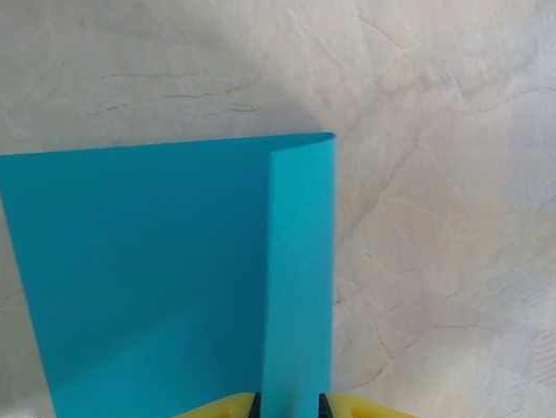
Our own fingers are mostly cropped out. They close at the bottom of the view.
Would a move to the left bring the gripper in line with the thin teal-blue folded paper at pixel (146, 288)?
yes
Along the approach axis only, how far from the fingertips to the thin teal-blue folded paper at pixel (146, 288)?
roughly 2.5 cm
